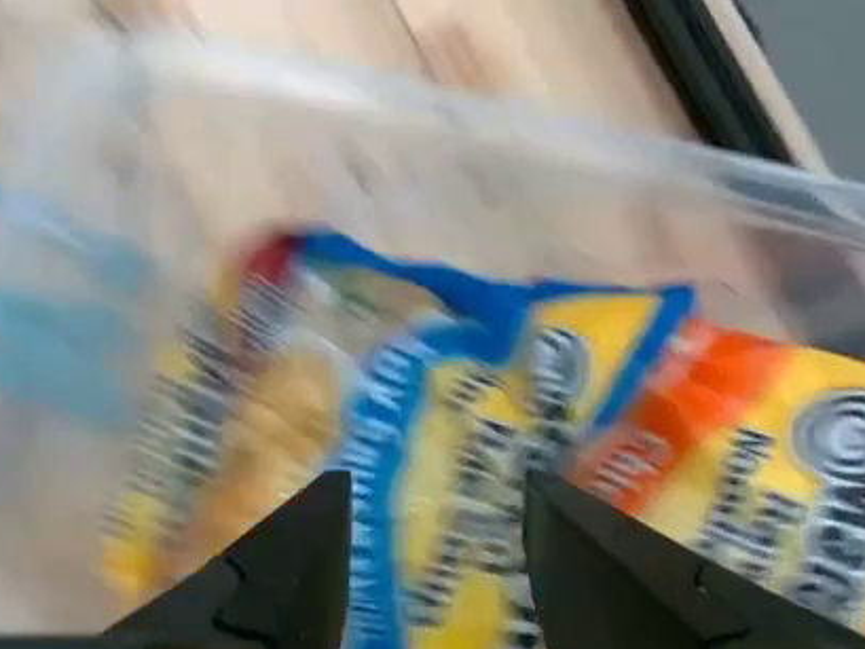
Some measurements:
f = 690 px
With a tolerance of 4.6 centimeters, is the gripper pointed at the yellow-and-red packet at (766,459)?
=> no
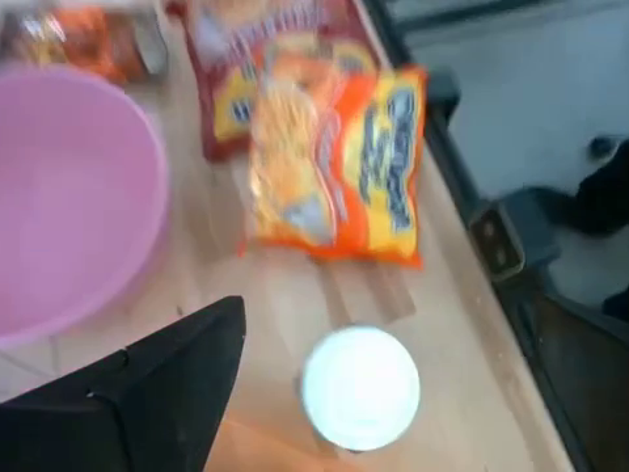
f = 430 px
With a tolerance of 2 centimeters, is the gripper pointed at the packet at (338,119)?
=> no
